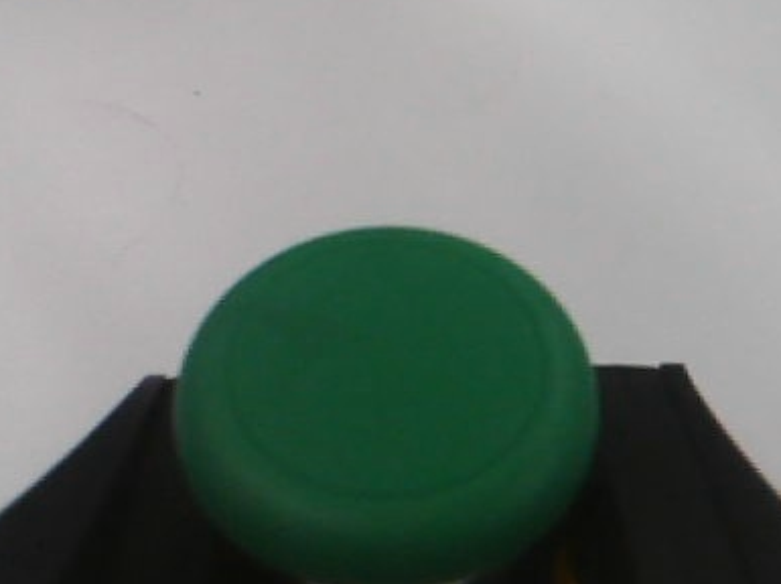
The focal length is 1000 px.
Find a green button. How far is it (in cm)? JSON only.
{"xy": [390, 400], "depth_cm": 8.3}
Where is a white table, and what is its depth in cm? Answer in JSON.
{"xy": [457, 47], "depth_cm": 25.8}
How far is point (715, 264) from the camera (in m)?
0.204
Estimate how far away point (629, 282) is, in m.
0.200
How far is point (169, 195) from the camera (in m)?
0.209
